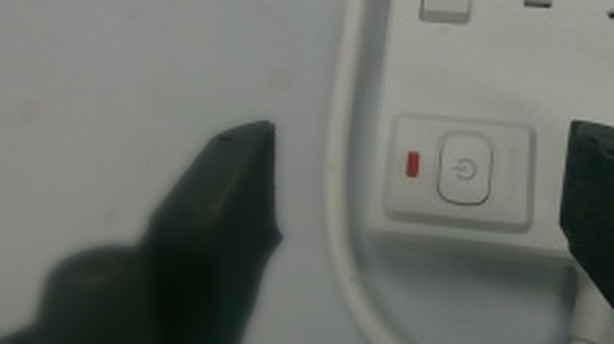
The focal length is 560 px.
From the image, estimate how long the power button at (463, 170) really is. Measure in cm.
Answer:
Around 1.8 centimetres long.
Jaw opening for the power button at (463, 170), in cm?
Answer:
roughly 1.2 centimetres
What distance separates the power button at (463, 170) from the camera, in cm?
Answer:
Its depth is about 14.2 centimetres.
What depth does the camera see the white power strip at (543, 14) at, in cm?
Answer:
15.6 centimetres.
